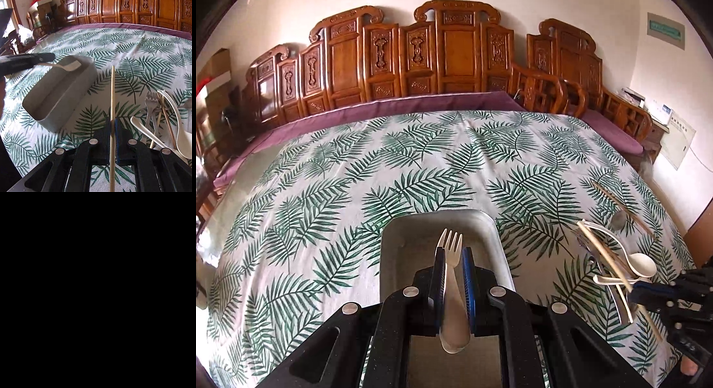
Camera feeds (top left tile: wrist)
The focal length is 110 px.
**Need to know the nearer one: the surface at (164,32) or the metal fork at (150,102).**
The metal fork at (150,102).

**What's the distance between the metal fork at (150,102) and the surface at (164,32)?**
91.3 cm.

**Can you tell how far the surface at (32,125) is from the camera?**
25.0 cm.

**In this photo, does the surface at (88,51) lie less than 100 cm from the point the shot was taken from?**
Yes.

